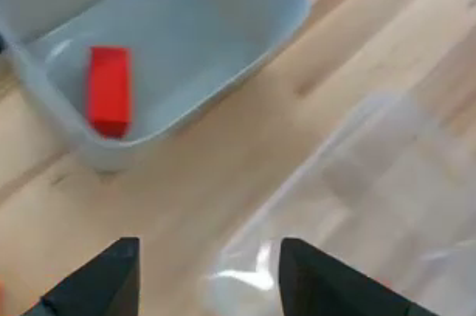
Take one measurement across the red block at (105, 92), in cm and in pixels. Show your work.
Real size: about 3.0 cm
Endpoints: (87, 92), (129, 92)
Size in the image = 129 - 87 = 42 px
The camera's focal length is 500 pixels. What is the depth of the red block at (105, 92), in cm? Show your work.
Distance = focal length * real size / size in the image = 500 * 3.0 / 42 = 35.7 cm
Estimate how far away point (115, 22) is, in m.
0.41
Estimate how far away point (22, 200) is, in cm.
35.3
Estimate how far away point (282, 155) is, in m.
0.41
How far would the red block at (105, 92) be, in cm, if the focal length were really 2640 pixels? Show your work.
Distance = focal length * real size / size in the image = 2640 * 3.0 / 42 = 188.6 cm
